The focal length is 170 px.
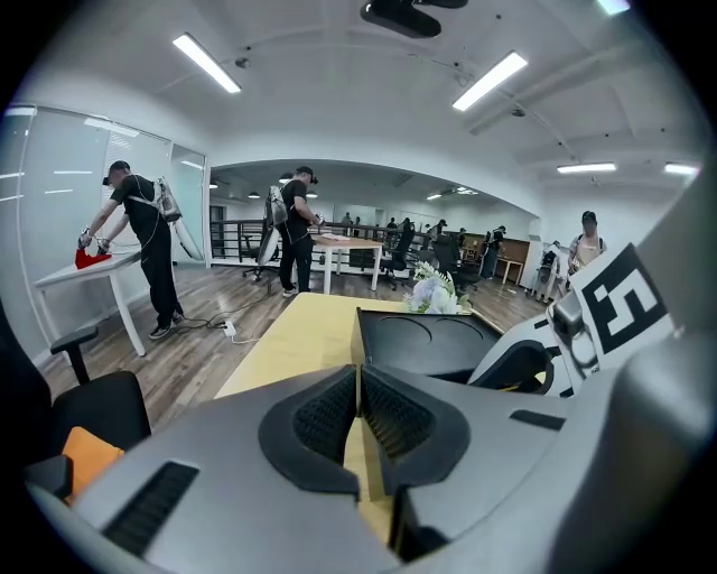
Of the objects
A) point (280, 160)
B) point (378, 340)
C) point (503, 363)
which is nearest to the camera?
point (503, 363)

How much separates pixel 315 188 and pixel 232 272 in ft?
11.014

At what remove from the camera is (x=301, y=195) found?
165.4cm

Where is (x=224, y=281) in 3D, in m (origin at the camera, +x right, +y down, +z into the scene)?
(-2.246, -0.048, 2.456)

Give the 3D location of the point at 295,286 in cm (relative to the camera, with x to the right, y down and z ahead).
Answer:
(-85.6, 2.3, 226.5)

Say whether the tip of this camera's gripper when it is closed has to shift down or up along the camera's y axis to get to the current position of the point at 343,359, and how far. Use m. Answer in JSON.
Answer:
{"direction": "down", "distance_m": 0.074}

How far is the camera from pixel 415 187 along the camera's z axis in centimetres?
468.6

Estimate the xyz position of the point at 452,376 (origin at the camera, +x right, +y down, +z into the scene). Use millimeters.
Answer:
(109, 105, 167)

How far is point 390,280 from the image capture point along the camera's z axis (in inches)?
126.67

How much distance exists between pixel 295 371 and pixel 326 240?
211.2 centimetres

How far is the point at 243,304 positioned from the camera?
1.873 metres

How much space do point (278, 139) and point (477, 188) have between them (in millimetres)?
4398

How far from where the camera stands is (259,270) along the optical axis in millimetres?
2808

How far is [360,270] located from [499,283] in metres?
4.500

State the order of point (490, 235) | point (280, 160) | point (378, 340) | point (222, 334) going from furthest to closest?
point (490, 235) > point (280, 160) > point (222, 334) > point (378, 340)

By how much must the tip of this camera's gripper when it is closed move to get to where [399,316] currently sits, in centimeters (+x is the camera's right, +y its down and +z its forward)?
(6.3, 0.0, 16.7)

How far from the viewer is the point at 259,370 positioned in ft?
0.714

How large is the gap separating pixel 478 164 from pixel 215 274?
610.7cm

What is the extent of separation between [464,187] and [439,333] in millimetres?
4344

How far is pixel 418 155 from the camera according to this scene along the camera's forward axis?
9.344 ft

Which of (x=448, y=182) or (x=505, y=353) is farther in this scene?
(x=448, y=182)

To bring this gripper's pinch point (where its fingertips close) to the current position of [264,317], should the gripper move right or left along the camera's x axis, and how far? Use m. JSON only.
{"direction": "left", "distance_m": 0.998}

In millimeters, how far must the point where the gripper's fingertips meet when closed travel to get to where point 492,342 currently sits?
239

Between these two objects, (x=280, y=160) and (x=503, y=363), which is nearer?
(x=503, y=363)

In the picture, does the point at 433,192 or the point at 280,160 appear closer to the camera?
the point at 280,160

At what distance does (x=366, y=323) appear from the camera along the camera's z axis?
25.1cm

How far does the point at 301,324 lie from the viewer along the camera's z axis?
0.355 meters
